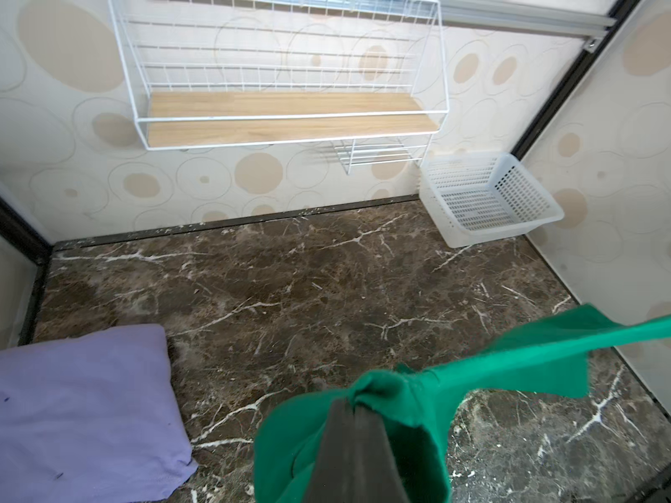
> Looking at this photo, would you say the point at (202, 447) is nearer to the camera than the point at (534, 283)? True or false?
true
> How far into the scene is the point at (218, 237), counting from the camera (millimeters)? Roughly is fine.
647mm
> How far is the point at (515, 143) from me, looking through this camera (millimeters)? Roughly is fine.
826mm
> Between the point at (564, 194) and the point at (49, 364), which is at greater depth?
the point at (564, 194)
> Camera distance of the point at (435, 275) (millimeters)? Roughly is fine.
668mm
